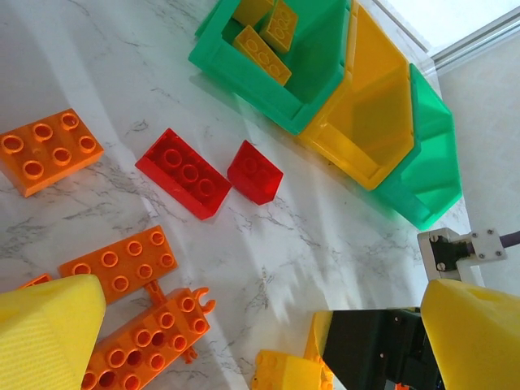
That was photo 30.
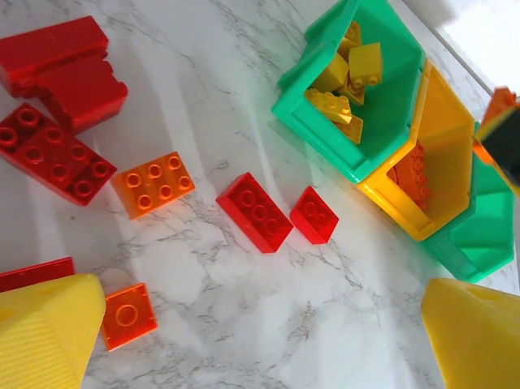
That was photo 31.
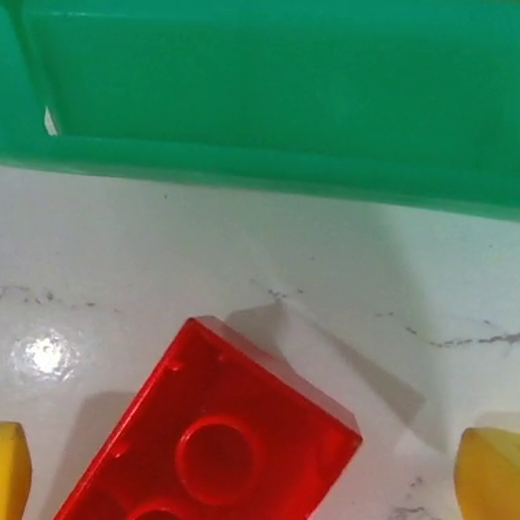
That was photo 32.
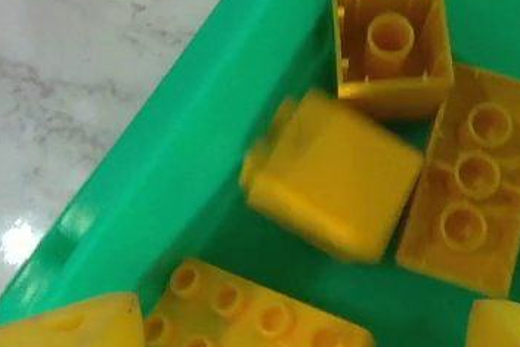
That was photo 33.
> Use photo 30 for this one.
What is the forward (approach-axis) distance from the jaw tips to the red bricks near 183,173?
13.2cm
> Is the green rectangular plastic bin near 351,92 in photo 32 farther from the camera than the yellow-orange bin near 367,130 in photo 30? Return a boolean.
false
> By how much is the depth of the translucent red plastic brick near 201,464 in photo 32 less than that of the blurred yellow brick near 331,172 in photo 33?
7.9cm
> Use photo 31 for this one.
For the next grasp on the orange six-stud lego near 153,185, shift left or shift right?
left
